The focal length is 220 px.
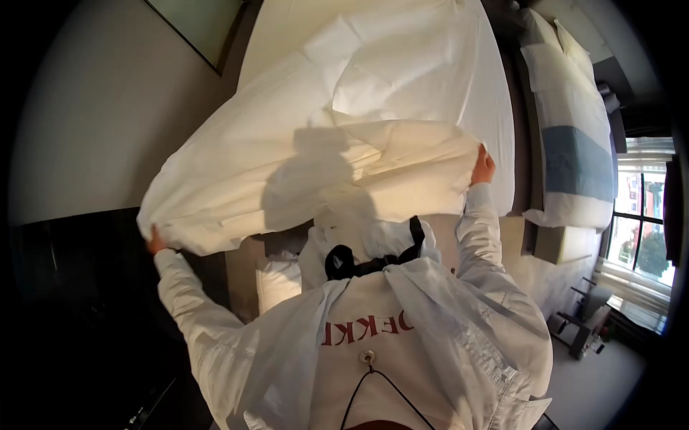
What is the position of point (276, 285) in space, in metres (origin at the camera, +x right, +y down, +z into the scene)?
(-0.282, 0.307, 0.832)

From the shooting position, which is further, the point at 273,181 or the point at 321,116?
the point at 321,116

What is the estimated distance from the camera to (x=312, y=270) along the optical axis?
486 mm

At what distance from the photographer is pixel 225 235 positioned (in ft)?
1.852

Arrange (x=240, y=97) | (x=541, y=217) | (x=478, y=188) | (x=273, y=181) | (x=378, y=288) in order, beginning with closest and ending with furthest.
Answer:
(x=378, y=288)
(x=478, y=188)
(x=273, y=181)
(x=240, y=97)
(x=541, y=217)

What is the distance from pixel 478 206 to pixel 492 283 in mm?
219

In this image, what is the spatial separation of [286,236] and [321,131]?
2.820 ft

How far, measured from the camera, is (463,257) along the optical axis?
41.3 cm

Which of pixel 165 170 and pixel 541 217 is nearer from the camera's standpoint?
pixel 165 170

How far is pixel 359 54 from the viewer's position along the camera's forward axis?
2.271 feet

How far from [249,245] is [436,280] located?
4.499 feet

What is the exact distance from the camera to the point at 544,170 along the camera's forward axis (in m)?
1.093

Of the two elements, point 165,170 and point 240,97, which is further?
point 240,97

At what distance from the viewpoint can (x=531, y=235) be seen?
1369 mm

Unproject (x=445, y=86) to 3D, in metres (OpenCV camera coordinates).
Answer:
(0.419, -0.526, 0.747)

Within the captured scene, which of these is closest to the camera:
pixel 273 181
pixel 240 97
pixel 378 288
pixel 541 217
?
pixel 378 288

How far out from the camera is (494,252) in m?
0.363

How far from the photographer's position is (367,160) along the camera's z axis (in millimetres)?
572

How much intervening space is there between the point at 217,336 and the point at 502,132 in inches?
48.17

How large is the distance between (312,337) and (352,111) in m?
0.681

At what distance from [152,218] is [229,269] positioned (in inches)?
42.74

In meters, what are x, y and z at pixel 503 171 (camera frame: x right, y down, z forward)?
(0.726, -0.180, 0.811)

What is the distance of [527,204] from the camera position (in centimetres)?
140.6
